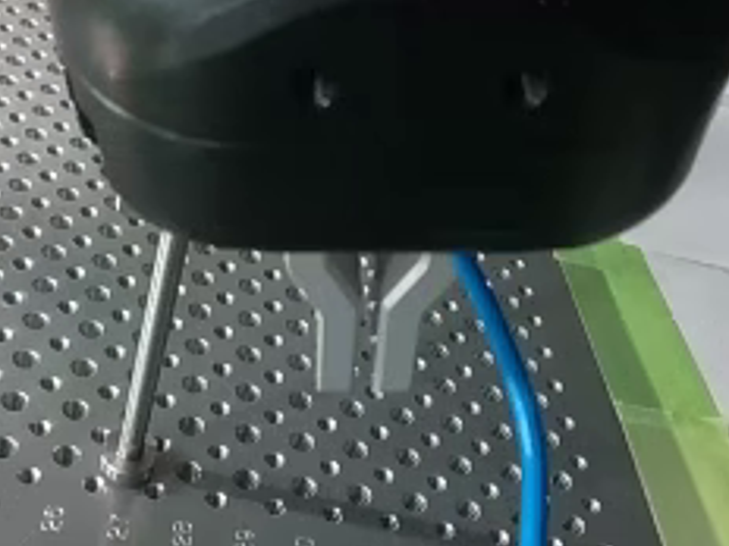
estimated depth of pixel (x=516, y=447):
0.368 meters
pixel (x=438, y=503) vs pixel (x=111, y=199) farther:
Pixel (x=111, y=199)
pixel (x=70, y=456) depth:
0.303 meters
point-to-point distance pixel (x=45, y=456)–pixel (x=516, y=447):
0.175 meters
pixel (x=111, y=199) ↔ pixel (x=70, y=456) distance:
0.145 meters
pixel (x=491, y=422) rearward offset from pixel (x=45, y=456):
0.074 meters
